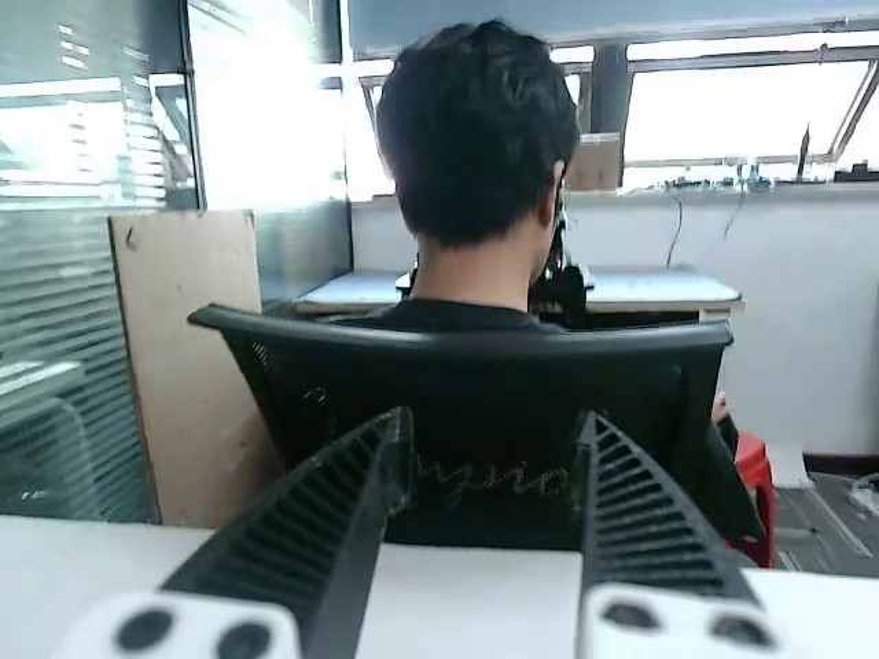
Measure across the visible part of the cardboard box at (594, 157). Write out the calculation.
Real size ≈ 17.5 cm
Edges: (594, 133), (594, 190)
Size in pixels = 190 - 133 = 57 px
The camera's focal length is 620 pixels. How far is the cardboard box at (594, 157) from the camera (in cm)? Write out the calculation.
Depth = focal length × real size / size in pixels = 620 × 17.5 / 57 = 190.4 cm
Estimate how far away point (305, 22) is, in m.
1.698
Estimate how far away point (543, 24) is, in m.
1.901
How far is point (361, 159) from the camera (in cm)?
208.1
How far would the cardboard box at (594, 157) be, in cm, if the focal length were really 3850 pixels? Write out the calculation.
Depth = focal length × real size / size in pixels = 3850 × 17.5 / 57 = 1182.0 cm
